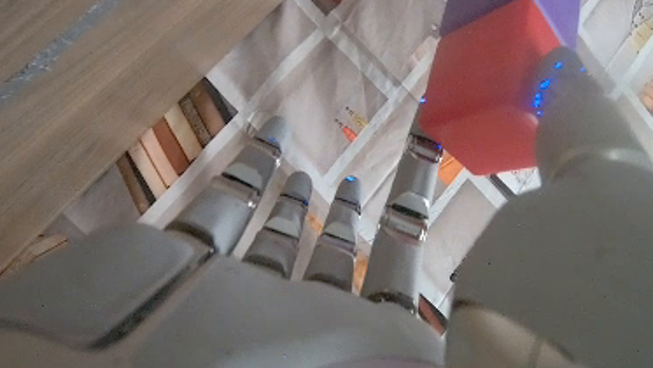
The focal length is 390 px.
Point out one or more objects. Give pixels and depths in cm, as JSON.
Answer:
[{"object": "toy", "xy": [499, 42], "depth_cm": 12.2}]

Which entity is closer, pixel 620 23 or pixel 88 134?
pixel 88 134

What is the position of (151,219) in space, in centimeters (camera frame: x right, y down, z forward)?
(-22.5, 4.4, 55.3)

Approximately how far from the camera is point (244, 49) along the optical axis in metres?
0.586

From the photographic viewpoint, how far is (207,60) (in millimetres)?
533

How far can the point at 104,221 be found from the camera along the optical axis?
1.786 ft

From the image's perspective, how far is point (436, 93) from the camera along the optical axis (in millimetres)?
140

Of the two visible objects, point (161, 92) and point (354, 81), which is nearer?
point (161, 92)

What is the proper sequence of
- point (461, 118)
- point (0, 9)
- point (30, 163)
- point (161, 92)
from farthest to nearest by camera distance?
point (161, 92) → point (30, 163) → point (0, 9) → point (461, 118)

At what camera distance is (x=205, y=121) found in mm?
574

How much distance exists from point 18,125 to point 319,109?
1.148ft

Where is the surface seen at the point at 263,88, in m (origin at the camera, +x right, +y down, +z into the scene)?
(-0.087, -0.128, 0.587)

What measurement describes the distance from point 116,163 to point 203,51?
0.587 ft

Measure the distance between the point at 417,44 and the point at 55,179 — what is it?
0.488m

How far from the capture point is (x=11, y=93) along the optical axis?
0.307m

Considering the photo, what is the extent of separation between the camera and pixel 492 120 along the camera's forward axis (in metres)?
0.118

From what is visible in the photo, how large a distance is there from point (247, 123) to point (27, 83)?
0.289 meters

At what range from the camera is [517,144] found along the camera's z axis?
12.3 centimetres
